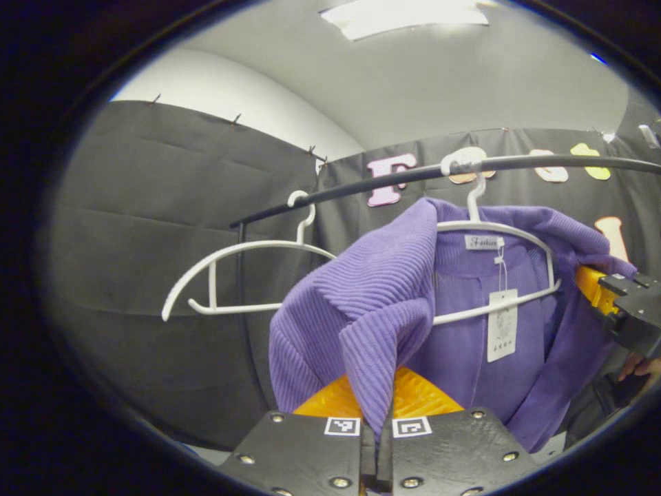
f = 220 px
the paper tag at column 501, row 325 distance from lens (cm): 18.0
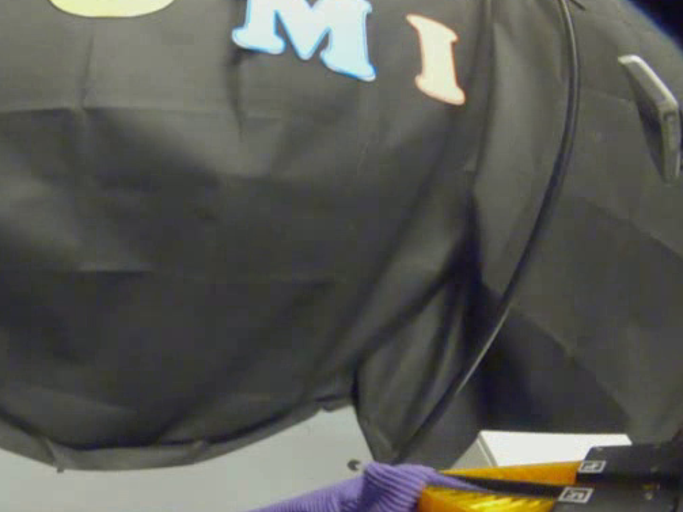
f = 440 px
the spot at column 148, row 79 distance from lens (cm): 68.1
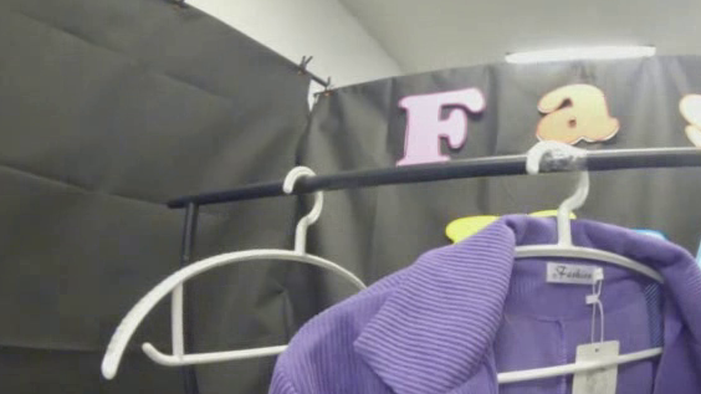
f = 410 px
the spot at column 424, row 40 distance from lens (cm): 272.6
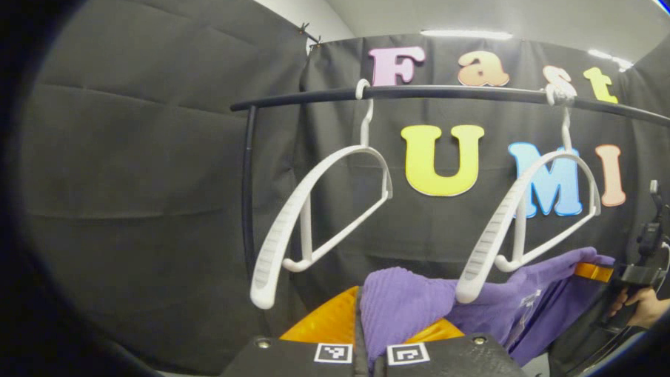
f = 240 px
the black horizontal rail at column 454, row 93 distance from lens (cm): 23.2
